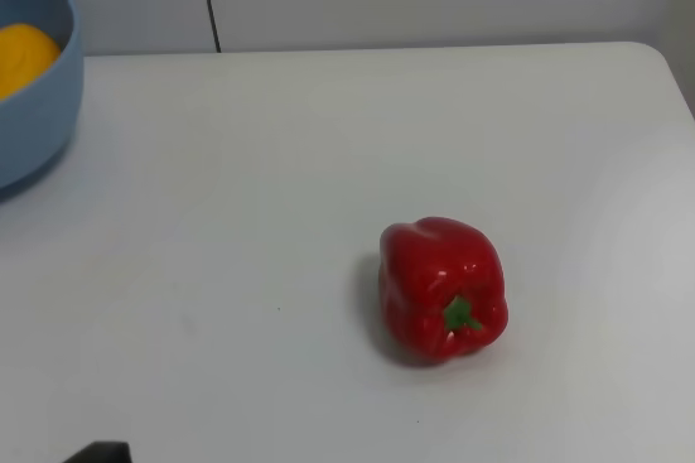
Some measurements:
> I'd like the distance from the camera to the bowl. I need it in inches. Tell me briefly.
The camera is separated from the bowl by 18.8 in.
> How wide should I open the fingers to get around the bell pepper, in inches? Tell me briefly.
Measured across, the bell pepper comes to 2.9 in.
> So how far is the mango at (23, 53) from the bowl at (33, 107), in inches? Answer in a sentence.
The Euclidean distance from the mango to the bowl measures 3.0 in.
